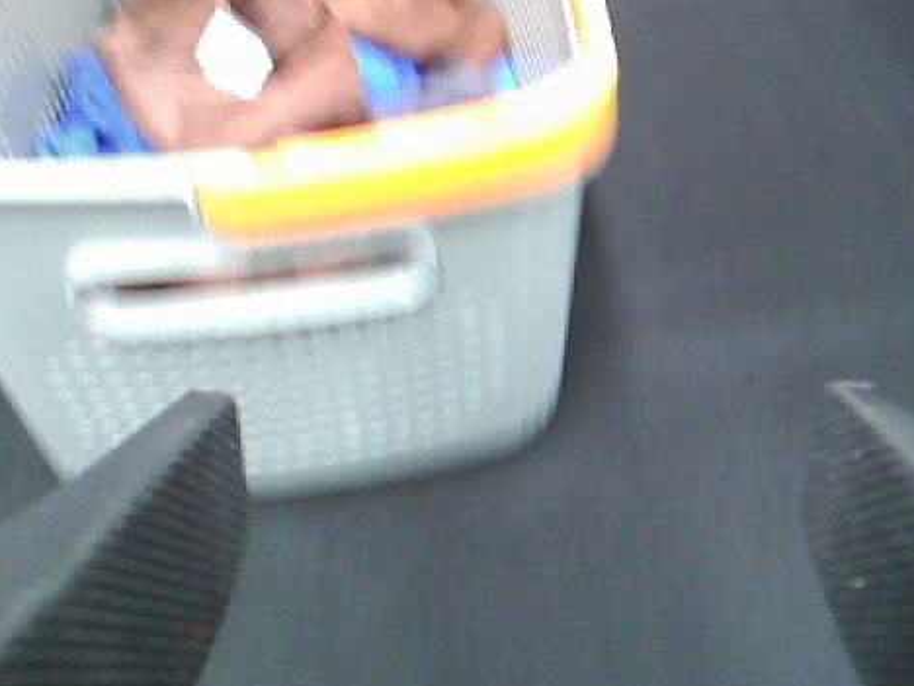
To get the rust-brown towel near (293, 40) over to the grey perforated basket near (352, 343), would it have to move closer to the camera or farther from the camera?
closer
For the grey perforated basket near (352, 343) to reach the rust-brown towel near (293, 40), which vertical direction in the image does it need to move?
up
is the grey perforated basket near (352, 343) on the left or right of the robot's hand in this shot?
left
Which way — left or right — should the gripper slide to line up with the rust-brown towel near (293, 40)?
left
